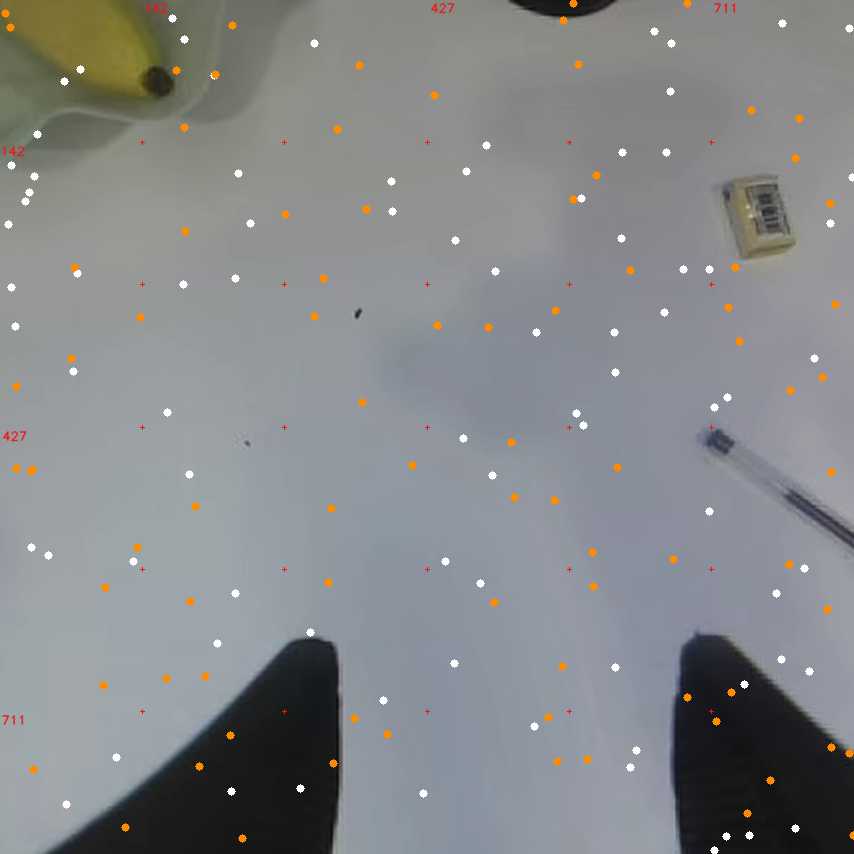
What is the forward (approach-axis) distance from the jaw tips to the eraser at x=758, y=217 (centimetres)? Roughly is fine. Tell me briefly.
32 cm from the fingertips.

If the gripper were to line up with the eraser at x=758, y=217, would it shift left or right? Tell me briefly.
My answer: right.

